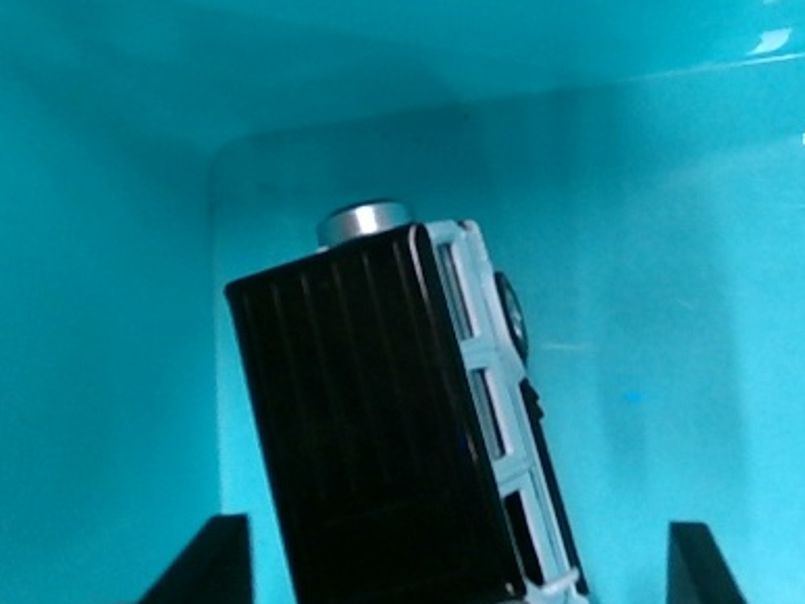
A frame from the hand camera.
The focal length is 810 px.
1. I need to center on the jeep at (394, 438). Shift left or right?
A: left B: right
A
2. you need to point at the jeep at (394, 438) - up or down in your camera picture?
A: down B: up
B
